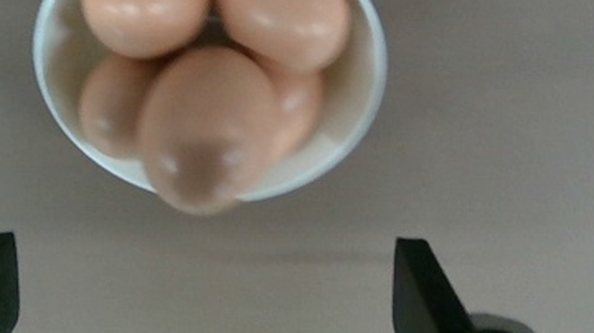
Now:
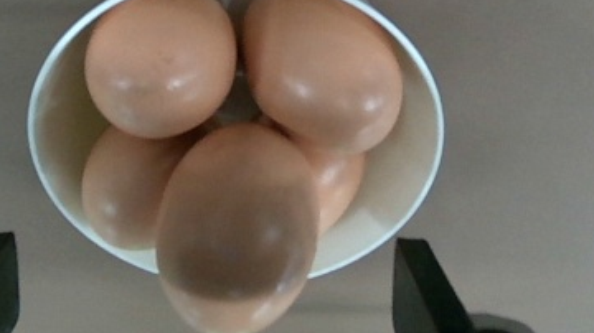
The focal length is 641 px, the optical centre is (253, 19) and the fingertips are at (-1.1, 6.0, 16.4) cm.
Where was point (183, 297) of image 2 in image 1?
[161, 183]
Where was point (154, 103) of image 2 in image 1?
[139, 24]
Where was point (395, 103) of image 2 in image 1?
[342, 31]
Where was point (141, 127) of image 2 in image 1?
[128, 47]
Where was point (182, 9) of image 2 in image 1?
out of view
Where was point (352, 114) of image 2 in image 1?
[303, 36]
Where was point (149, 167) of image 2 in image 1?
[136, 86]
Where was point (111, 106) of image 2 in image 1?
[104, 29]
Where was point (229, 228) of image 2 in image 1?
[198, 124]
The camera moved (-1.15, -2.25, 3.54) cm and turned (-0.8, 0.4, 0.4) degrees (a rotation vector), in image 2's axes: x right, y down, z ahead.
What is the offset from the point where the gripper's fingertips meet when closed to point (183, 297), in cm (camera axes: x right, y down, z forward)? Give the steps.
Match in image 1: (161, 183)
Lens distortion: small
With the camera's turn undone = (161, 183) rotated by (0.8, -0.4, -0.4) degrees = (158, 174)
Shift in y = 174 - 297 = -123 px
Pixels from centre = 174 - 19 = 155 px
Depth = (focal length · move down - pixels from centre · move ahead) / shift = (641 · (-2.25) - 155 · 3.54) / (-123) = (-1442.25 - 548.7) / (-123) = -1990.95 / (-123) = 16.2 cm
Right of the camera = (x - centre x) · depth / focal length = (183 - 253) · 16.2 / 641 = -1.8 cm
Down from the camera = (y - centre y) · depth / focal length = (297 - 19) · 16.2 / 641 = 7.0 cm
From the fingertips = (right, down, depth) - fingertips = (-1.8, 7.0, 16.2) - (-1.1, 6.0, 16.4) = (-0.7, 1.0, -0.2) cm
Would the fingertips close on that exact spot? maybe
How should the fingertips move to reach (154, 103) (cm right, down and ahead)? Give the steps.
Match in image 1: (139, 24)
Lens distortion: small
With the camera's turn undone = (139, 24) rotated by (0.8, -0.4, -0.4) degrees = (134, 16)
Shift in y = 16 - 103 = -87 px
Pixels from centre = 16 - 19 = -3 px
Depth = (focal length · move down - pixels from centre · move ahead) / shift = (641 · (-2.25) - (-3) · 3.54) / (-87) = (-1442.25 - (-10.62)) / (-87) = -1431.63 / (-87) = 16.5 cm
Right of the camera = (x - centre x) · depth / focal length = (154 - 253) · 16.5 / 641 = -2.5 cm
Down from the camera = (y - centre y) · depth / focal length = (103 - 19) · 16.5 / 641 = 2.2 cm
From the fingertips = (right, down, depth) - fingertips = (-2.5, 2.2, 16.5) - (-1.1, 6.0, 16.4) = (-1.4, -3.8, 0.1) cm
Would the fingertips close on that exact spot? no
